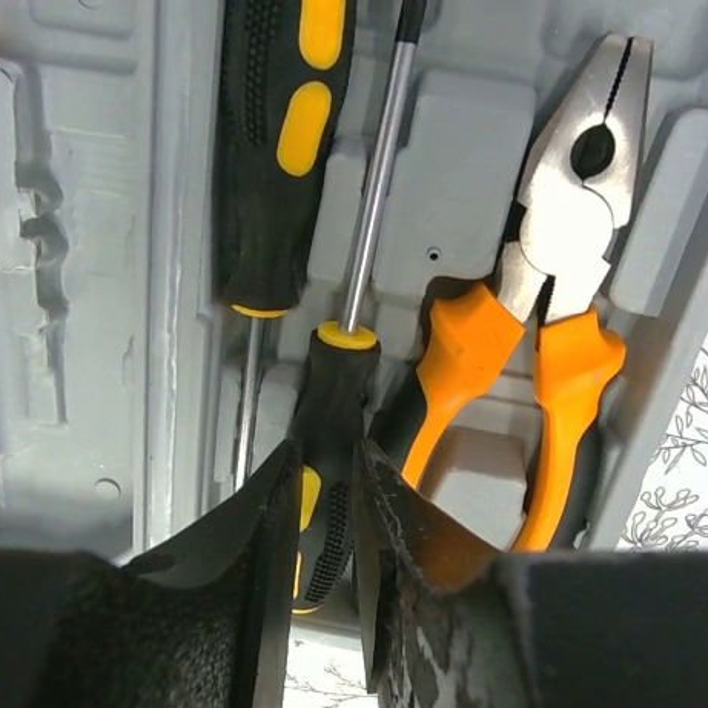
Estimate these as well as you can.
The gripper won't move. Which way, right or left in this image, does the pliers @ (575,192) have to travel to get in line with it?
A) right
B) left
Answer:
B
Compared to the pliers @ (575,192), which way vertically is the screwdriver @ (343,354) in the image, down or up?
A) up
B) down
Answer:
B
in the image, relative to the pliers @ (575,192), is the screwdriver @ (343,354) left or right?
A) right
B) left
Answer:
B
